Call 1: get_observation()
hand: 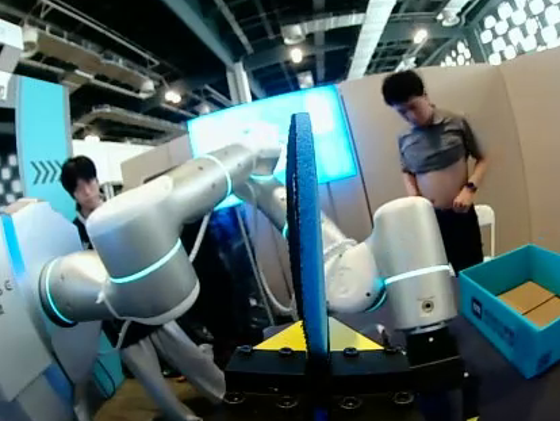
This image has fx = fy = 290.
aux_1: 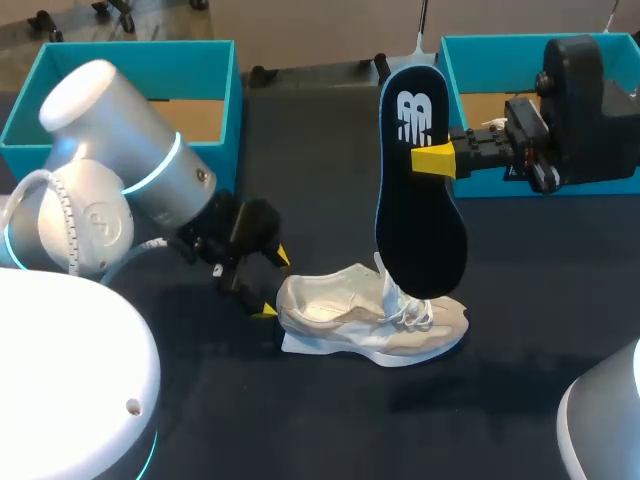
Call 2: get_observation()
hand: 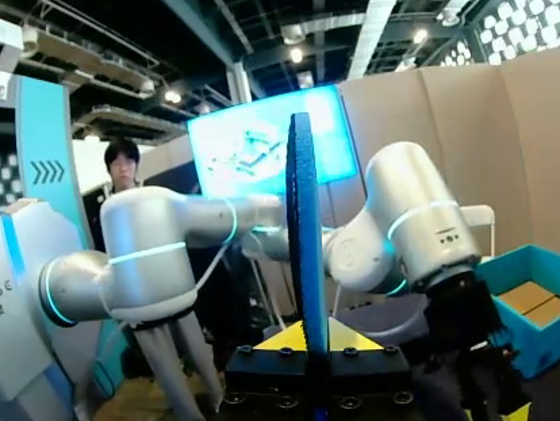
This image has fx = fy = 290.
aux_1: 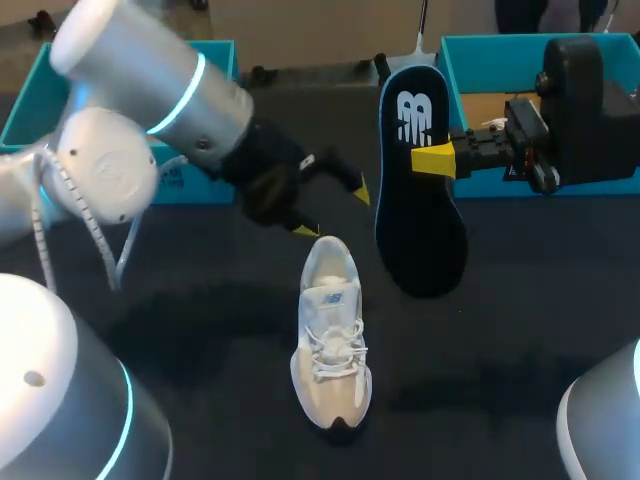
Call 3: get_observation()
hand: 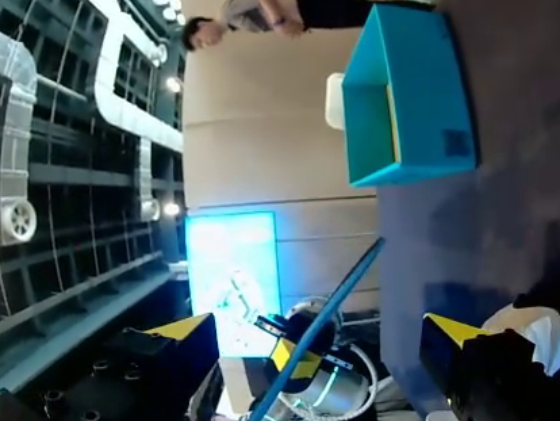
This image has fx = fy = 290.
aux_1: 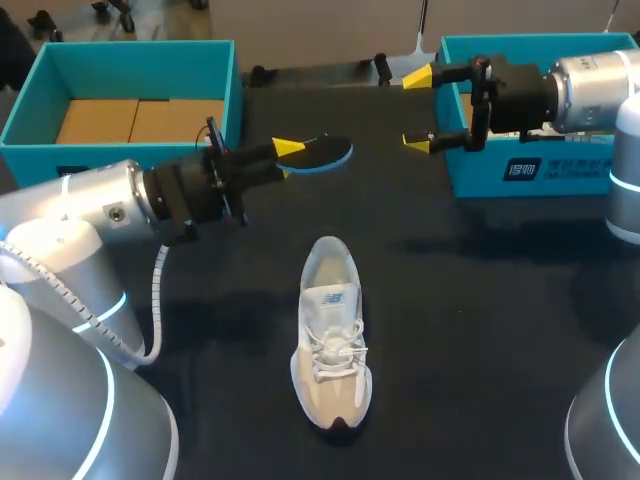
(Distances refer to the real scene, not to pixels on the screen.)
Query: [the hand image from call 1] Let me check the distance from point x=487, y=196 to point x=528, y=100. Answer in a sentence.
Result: My estimate is 89 centimetres.
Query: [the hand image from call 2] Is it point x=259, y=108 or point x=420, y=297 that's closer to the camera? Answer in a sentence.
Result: Pretty sure it's point x=420, y=297.
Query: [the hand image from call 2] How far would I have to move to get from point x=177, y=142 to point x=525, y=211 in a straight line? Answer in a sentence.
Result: My estimate is 314 centimetres.
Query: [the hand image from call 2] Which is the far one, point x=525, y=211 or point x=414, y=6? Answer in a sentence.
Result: Point x=414, y=6 is further.
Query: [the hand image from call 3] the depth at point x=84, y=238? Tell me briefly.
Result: Approximately 441 centimetres.
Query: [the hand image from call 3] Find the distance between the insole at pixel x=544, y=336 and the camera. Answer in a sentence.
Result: The depth is 16 centimetres.
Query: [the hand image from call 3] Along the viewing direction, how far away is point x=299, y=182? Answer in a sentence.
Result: The depth is 208 centimetres.
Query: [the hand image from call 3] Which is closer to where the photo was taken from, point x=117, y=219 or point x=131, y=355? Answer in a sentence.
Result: I'd say point x=131, y=355.
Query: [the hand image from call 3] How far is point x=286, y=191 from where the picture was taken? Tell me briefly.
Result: 209 centimetres from the camera.
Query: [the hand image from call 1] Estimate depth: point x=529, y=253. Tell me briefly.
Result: Depth: 64 centimetres.
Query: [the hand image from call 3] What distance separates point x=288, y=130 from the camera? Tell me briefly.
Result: Close to 205 centimetres.
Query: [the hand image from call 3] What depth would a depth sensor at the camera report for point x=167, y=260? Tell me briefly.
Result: 638 centimetres from the camera.
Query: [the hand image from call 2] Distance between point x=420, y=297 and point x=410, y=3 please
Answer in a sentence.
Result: My estimate is 610 centimetres.
